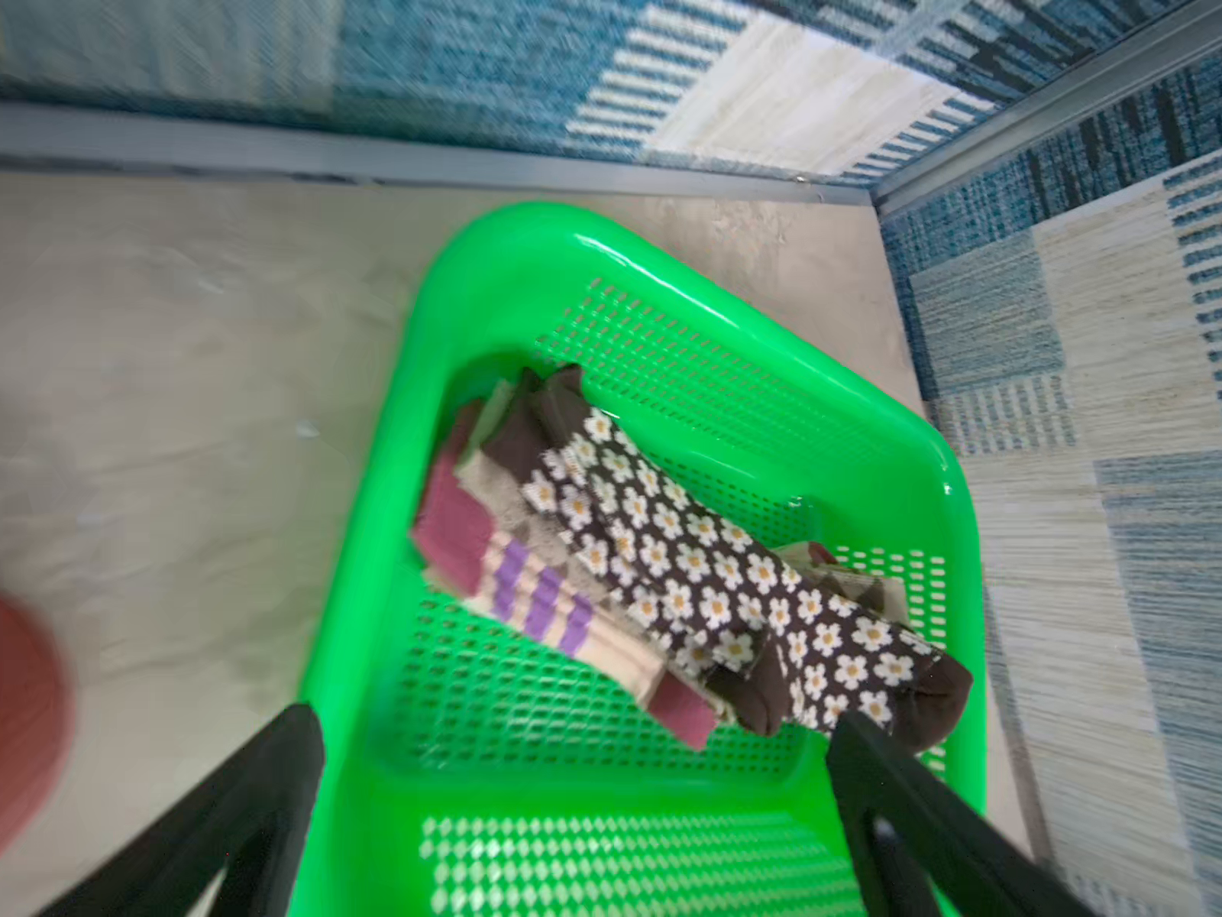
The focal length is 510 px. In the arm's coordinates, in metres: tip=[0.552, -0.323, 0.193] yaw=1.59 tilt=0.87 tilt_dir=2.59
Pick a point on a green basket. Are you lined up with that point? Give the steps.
Green basket: pixel (348, 620)
Where the gripper would land, going straight down: (396, 642)
Error right in the image ~ -0.030 m
Error up in the image ~ 0.015 m
Image right, in the arm's axes = (cos(yaw), sin(yaw)) = (cos(1.59), sin(1.59)) = (-0.019, 1.000)
Image up, in the arm's axes = (-sin(yaw), cos(yaw)) = (-1.000, -0.019)
Move = error right * image right + error up * image up = -0.030 * (-0.019, 1.000) + 0.015 * (-1.000, -0.019) = (-0.014, -0.030) m
Goal = tip + move = (0.552, -0.323) + (-0.014, -0.030) = (0.538, -0.353) m
Distance to move = sqrt((-0.014)**2 + (-0.030)**2) = 0.033 m
Lined up (within 0.02 m)? 0.033 >= 0.02, so no
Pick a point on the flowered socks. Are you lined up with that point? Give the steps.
Flowered socks: pixel (676, 556)
Where the gripper would land, going straight down: (396, 642)
Error right in the image ~ 0.118 m
Error up in the image ~ 0.036 m
Image right, in the arm's axes = (cos(yaw), sin(yaw)) = (cos(1.59), sin(1.59)) = (-0.019, 1.000)
Image up, in the arm's axes = (-sin(yaw), cos(yaw)) = (-1.000, -0.019)
Move = error right * image right + error up * image up = 0.118 * (-0.019, 1.000) + 0.036 * (-1.000, -0.019) = (-0.038, 0.117) m
Goal = tip + move = (0.552, -0.323) + (-0.038, 0.117) = (0.514, -0.206) m
Distance to move = sqrt((-0.038)**2 + 0.117**2) = 0.123 m
Lined up (within 0.02 m)? 0.123 >= 0.02, so no
